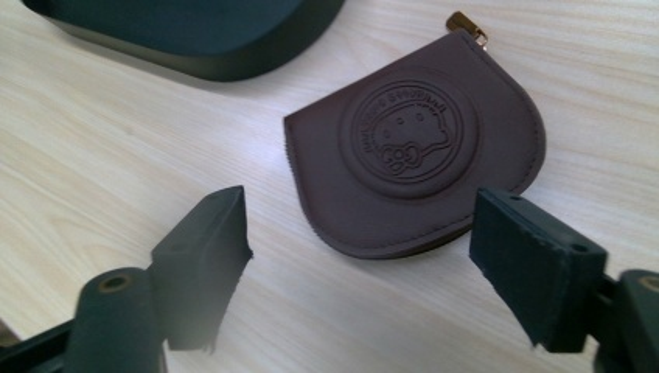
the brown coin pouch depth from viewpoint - 5.7 inches
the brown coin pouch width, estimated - 4.1 inches
